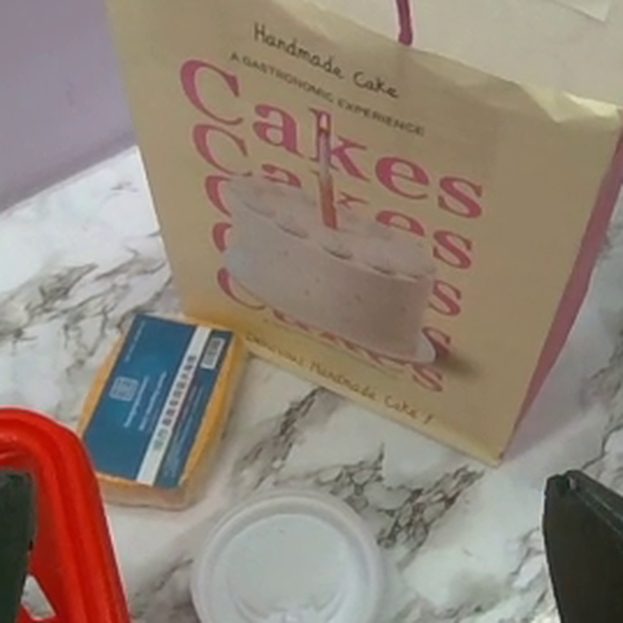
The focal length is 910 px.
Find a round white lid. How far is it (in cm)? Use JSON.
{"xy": [288, 570], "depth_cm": 44.9}
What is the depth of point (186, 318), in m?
0.56
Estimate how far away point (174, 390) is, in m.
0.50
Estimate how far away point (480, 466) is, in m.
0.51
